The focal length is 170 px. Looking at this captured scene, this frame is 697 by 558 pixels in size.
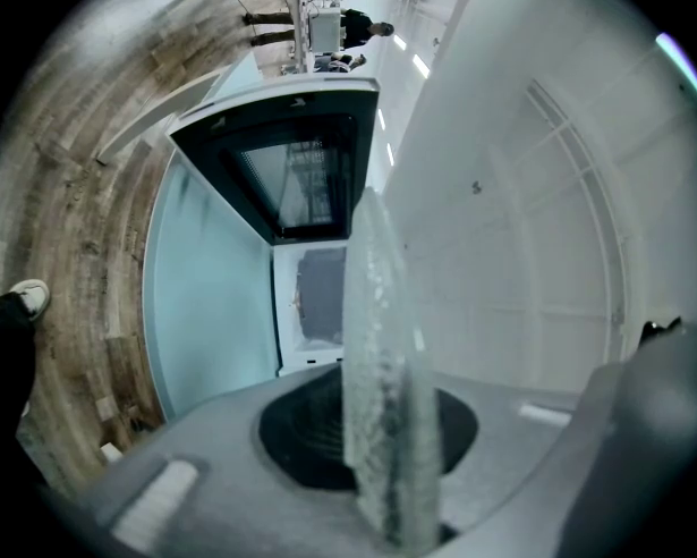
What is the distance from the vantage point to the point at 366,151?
0.579 feet

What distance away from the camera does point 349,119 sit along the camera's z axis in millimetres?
134

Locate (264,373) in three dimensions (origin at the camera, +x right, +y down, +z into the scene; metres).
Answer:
(-0.207, 0.233, 0.369)

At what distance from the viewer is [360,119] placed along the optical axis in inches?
5.25

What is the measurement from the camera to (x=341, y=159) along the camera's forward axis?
193 mm

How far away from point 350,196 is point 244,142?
0.180 m

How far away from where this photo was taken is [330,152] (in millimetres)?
182

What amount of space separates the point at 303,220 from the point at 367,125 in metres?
0.259

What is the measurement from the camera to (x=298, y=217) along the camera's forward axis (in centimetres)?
35.2

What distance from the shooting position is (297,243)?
454 millimetres

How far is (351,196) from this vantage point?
0.277m

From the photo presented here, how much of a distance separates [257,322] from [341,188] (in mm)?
346

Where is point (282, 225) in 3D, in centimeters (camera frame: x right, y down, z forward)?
(-15.4, -12.6, 37.8)

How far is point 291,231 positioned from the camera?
41.3 cm

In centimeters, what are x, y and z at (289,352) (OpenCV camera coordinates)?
(-16.3, 20.2, 44.0)
